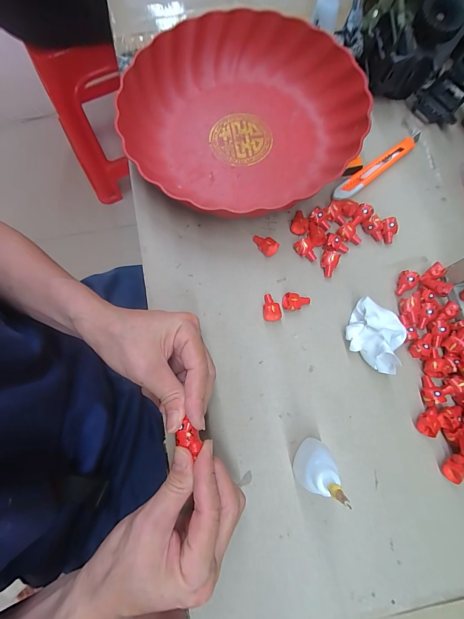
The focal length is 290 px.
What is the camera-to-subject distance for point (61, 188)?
1.097m

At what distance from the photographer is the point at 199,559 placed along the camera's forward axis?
0.570ft

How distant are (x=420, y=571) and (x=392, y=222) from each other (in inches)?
12.03

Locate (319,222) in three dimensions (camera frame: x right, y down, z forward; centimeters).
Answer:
(9.1, -9.1, 30.3)

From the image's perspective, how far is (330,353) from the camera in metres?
0.276

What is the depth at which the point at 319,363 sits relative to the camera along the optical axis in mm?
274

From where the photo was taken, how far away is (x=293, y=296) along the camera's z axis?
27.8 centimetres

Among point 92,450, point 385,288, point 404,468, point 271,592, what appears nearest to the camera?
point 271,592

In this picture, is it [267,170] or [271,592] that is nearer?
[271,592]

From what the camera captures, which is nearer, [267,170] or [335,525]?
[335,525]

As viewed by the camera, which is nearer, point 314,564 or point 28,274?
point 314,564

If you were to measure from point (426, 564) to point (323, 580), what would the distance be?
0.084 meters

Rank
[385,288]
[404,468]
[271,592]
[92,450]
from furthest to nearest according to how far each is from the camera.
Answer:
[92,450] > [385,288] > [404,468] > [271,592]

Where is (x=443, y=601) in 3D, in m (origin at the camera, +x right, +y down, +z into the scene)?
(0.165, 0.228, 0.227)

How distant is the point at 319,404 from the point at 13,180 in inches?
51.92

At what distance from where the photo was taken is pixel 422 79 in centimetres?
32.0

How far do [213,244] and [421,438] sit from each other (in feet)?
0.871

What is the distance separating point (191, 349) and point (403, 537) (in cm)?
23.2

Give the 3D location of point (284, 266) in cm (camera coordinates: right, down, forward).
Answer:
(5.4, -4.4, 29.9)

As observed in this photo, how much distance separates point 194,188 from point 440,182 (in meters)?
0.275

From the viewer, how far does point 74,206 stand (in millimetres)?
1106

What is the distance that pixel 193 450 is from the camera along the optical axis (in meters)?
0.200

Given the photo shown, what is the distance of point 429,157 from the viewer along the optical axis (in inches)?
13.07
